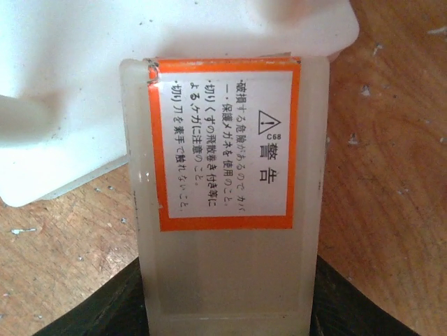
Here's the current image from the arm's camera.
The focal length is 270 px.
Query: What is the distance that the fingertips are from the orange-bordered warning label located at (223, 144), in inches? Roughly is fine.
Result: around 2 in
